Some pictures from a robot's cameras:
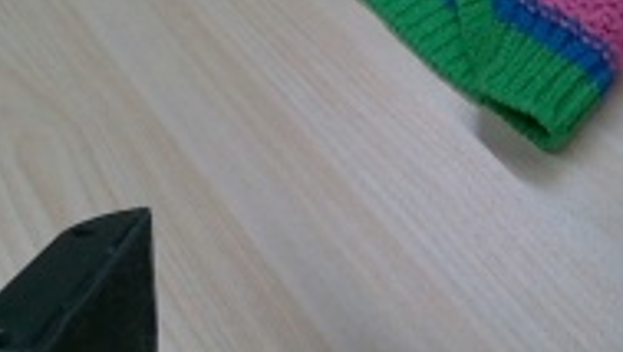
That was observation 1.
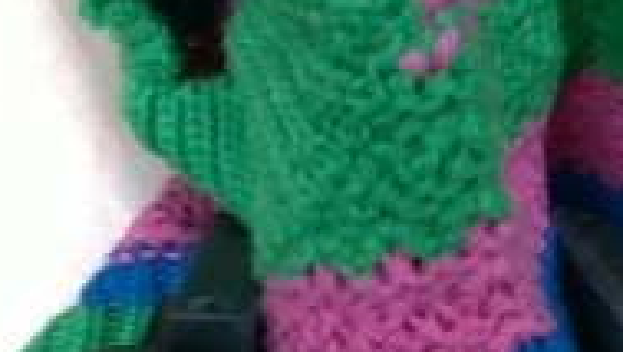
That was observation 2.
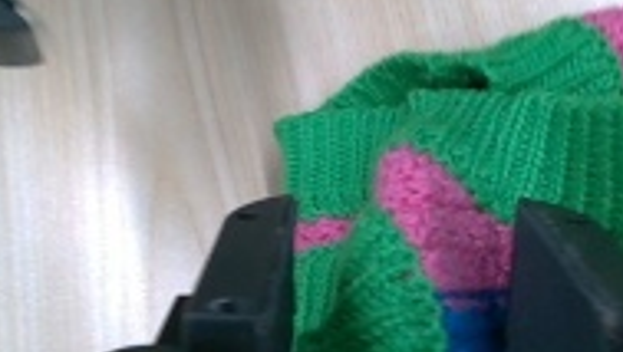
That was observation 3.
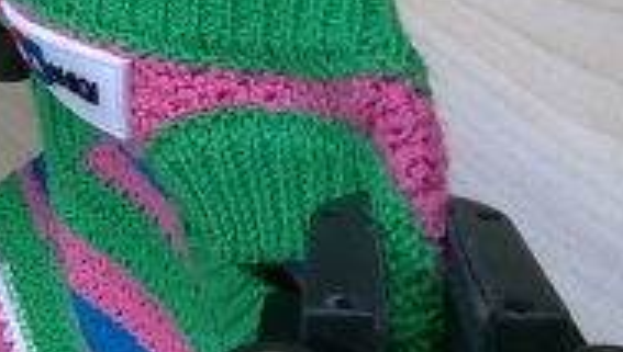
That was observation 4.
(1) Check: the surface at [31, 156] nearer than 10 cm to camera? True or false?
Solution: False.
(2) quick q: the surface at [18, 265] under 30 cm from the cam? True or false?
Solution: True.
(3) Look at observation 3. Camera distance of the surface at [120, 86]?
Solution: 18.8 cm.
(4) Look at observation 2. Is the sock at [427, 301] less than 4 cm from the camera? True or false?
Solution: False.
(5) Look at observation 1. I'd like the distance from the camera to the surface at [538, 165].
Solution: 17.3 cm.
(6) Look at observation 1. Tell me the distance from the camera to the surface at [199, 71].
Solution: 21.4 cm.
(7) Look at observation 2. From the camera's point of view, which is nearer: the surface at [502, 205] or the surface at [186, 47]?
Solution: The surface at [502, 205].
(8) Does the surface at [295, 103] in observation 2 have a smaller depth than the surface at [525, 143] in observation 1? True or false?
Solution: True.
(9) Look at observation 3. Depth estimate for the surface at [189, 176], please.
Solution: 17.5 cm.
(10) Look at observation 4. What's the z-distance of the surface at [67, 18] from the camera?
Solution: 11.9 cm.
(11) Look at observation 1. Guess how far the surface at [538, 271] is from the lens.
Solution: 15.8 cm.
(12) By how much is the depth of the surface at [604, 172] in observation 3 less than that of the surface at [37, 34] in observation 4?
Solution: 2.6 cm.
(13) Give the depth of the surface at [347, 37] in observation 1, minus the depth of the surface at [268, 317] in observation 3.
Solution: 13.6 cm.
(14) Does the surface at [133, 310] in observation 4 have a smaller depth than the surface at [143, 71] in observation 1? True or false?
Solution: True.
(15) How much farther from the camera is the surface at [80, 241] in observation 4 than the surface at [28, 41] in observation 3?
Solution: 9.6 cm.
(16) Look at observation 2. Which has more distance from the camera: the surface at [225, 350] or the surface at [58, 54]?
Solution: The surface at [58, 54].
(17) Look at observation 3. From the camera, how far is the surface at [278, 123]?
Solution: 16.7 cm.
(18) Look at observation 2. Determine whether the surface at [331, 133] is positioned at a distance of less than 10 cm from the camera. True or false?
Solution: True.
